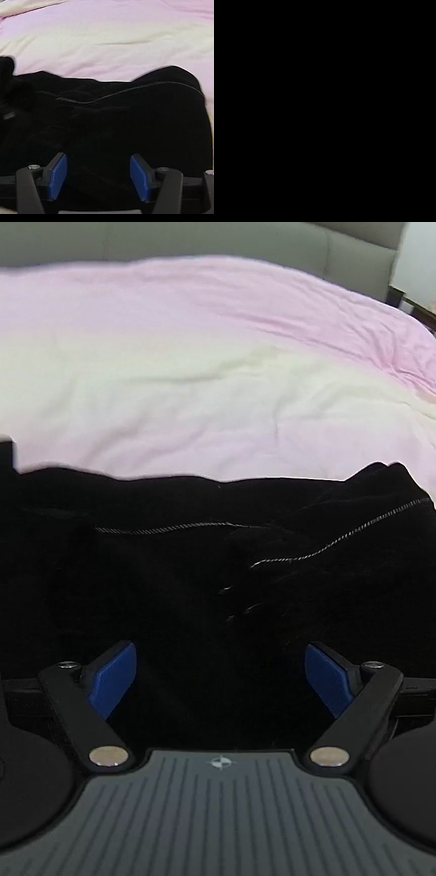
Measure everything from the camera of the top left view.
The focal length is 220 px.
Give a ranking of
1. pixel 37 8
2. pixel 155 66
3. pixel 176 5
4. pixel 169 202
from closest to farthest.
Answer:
pixel 169 202, pixel 155 66, pixel 176 5, pixel 37 8

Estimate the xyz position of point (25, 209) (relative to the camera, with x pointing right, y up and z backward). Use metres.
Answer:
(-0.026, -0.033, -0.062)

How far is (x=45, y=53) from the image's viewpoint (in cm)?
51.1

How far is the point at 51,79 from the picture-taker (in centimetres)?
41.6

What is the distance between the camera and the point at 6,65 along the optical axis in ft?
1.190

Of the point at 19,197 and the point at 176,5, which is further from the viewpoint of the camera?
the point at 176,5

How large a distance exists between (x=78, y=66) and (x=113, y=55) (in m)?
0.076

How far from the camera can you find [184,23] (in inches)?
20.69

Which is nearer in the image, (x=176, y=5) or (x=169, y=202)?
(x=169, y=202)

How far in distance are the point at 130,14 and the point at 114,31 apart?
0.121 meters

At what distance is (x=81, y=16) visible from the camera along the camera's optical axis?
665 mm

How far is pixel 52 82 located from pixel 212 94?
28.6 cm

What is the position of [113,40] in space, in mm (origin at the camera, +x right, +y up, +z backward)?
(16, 158, -507)

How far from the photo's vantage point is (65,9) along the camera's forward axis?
0.760 metres

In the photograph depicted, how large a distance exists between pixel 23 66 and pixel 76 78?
6.44 inches

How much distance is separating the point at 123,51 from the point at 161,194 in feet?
1.362

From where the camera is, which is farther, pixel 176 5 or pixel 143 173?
pixel 176 5

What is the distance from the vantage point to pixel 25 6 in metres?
0.890

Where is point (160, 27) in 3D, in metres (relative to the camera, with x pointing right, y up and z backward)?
(0.137, 0.204, -0.526)

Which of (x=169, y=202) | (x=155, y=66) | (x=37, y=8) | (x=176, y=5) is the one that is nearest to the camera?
(x=169, y=202)

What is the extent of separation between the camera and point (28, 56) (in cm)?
51.1

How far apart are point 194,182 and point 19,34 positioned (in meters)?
0.698

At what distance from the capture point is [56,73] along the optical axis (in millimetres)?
440
